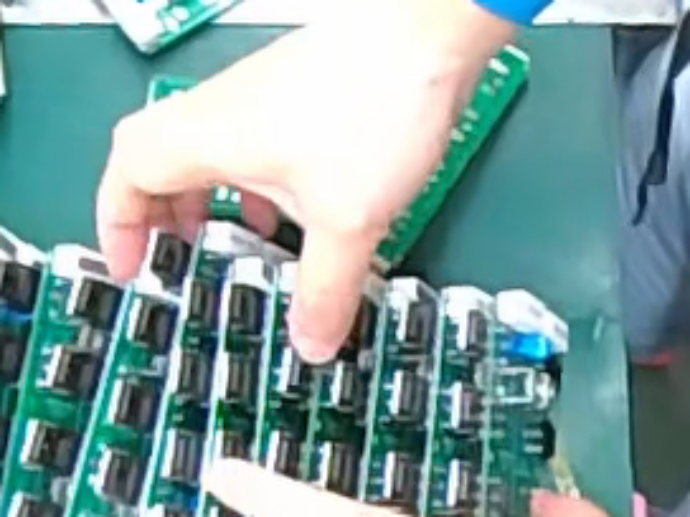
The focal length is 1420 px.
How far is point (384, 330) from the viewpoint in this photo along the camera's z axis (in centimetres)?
47.3

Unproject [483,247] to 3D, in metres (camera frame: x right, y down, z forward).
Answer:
(0.053, -0.004, 0.547)

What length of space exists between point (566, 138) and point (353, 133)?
18.1 cm

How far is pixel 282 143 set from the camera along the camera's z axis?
424 mm

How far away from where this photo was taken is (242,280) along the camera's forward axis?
473 millimetres

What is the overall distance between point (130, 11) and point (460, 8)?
19.8 cm

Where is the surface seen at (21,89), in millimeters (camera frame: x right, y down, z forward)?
(-124, -65, 544)

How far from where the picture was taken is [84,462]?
46.4 cm

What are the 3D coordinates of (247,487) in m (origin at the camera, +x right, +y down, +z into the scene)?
(-0.029, 0.068, 0.423)

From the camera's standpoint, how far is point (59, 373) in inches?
18.04

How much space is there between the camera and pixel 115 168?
45.6cm

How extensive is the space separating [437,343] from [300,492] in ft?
0.268

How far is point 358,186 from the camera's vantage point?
411 mm

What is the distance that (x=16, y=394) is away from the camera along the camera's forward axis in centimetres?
47.4

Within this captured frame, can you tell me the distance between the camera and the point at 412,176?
0.412 m
